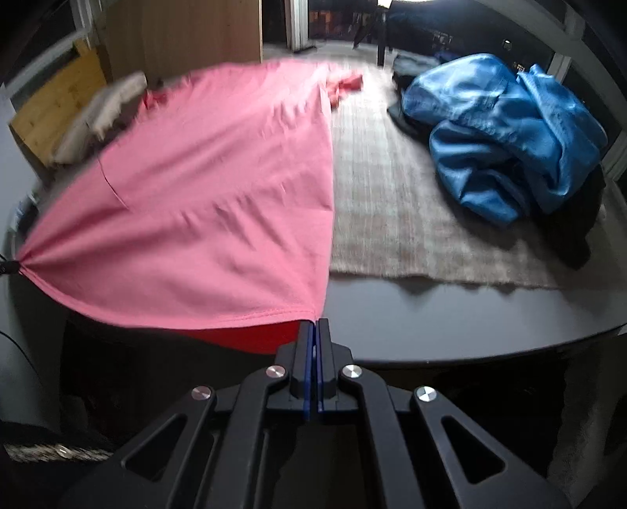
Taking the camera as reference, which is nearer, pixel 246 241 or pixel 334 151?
pixel 246 241

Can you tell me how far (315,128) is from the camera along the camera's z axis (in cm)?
30.6

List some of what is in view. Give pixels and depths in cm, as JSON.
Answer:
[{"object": "glossy blue garment", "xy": [501, 132], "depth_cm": 20.8}]

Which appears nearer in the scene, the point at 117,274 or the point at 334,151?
the point at 117,274

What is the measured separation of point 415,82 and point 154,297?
46.4 cm

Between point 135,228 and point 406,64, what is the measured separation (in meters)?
0.529

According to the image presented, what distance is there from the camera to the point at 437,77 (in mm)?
266

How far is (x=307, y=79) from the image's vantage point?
398 millimetres

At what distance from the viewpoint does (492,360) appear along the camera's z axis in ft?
0.600

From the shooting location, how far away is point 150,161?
0.291 m

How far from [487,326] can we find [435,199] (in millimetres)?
158

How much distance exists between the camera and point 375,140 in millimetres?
305

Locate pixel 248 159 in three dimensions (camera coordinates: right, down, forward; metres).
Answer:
(-0.084, -0.128, 0.284)

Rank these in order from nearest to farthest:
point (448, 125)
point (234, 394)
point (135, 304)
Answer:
1. point (234, 394)
2. point (135, 304)
3. point (448, 125)

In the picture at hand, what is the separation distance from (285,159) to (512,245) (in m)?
0.313

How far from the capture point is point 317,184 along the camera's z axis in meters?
0.255

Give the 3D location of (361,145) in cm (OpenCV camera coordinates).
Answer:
(6.5, -15.4, 29.8)

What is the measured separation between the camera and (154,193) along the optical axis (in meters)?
0.262
